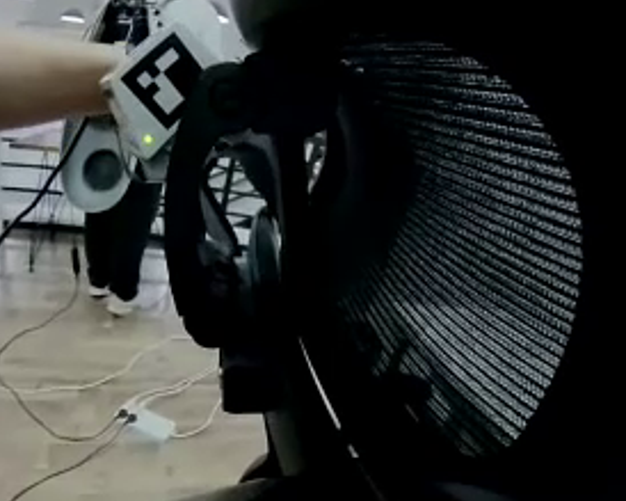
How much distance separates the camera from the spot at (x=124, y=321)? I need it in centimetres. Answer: 172.0 centimetres.
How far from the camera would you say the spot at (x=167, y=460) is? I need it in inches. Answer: 41.4 inches.
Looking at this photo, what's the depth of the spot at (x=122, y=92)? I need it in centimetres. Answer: 25.1 centimetres.
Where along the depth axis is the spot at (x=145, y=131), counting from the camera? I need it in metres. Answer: 0.256 metres.
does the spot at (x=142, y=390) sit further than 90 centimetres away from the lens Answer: Yes.
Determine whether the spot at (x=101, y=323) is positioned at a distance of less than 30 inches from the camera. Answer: No.
